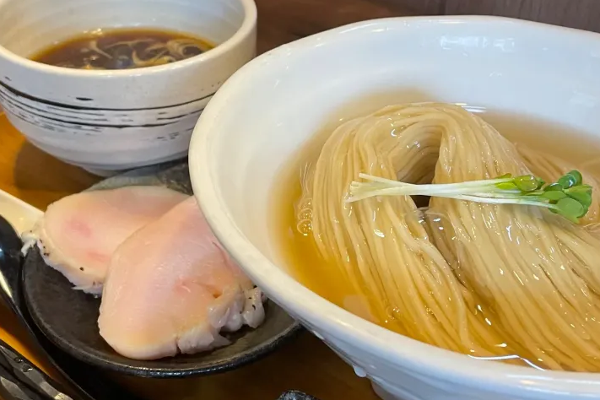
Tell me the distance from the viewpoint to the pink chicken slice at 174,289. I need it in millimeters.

around 465 mm

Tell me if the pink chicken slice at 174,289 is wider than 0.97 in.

yes

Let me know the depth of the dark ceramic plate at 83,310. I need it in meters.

around 0.472 m

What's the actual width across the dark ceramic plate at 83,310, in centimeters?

around 10.5 cm

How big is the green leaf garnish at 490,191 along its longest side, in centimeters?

around 9.1 cm

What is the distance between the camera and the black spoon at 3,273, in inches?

around 19.4 in

